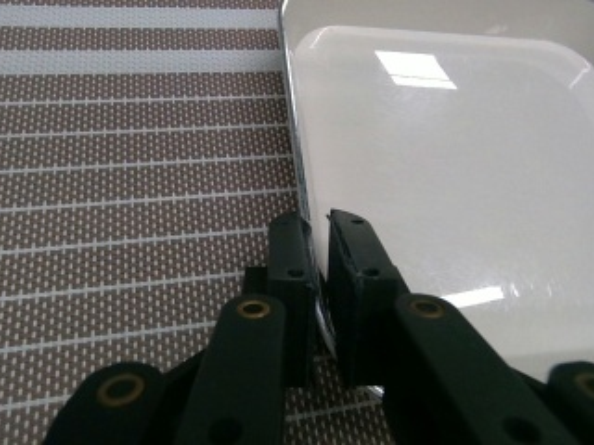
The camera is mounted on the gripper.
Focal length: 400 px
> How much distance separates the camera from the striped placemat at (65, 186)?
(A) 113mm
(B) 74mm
A
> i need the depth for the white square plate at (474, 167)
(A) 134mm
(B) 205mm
A
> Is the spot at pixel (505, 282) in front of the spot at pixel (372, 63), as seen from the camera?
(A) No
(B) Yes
B
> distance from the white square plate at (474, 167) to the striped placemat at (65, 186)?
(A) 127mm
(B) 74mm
A
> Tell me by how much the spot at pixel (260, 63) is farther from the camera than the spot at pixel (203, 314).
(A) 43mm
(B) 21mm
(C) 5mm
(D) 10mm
A
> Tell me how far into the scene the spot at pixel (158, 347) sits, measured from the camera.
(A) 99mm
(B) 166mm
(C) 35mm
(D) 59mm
A
